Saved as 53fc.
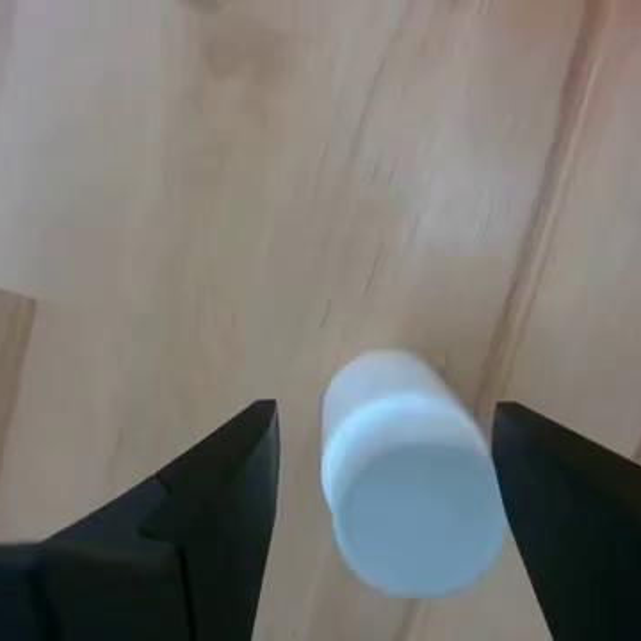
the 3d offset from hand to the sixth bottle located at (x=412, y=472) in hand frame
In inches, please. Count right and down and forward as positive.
(0.2, 0.4, 0.0)

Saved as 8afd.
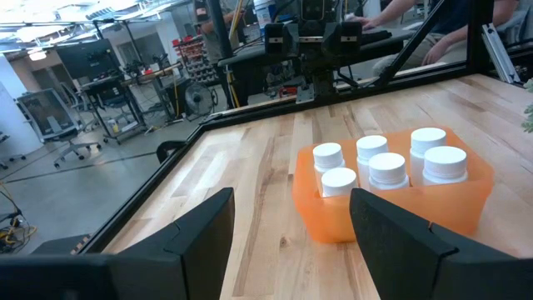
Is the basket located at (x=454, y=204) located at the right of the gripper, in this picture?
Yep.

